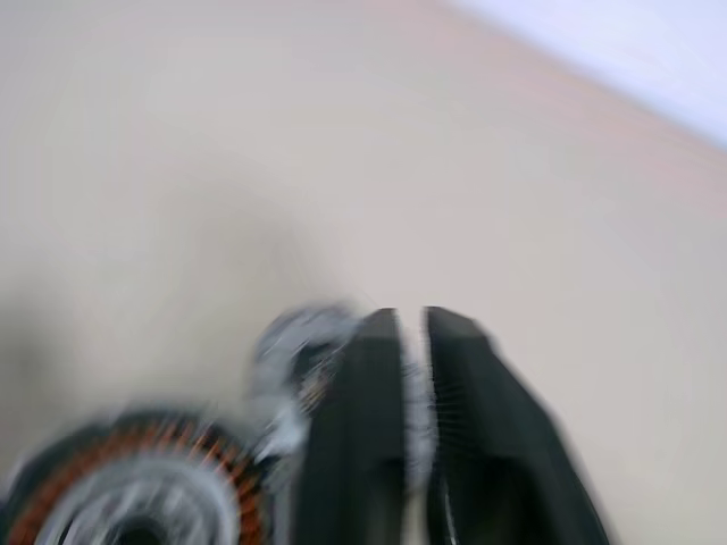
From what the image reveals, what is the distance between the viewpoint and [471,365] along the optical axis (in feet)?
0.241

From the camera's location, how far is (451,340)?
0.263 feet

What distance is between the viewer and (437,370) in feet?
0.266

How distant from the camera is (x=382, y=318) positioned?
89 millimetres

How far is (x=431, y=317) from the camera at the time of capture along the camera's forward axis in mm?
91

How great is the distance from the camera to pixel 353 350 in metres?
0.078

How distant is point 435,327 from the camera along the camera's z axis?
3.40 inches

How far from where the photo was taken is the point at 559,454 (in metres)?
0.064

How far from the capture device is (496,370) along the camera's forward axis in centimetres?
7.3
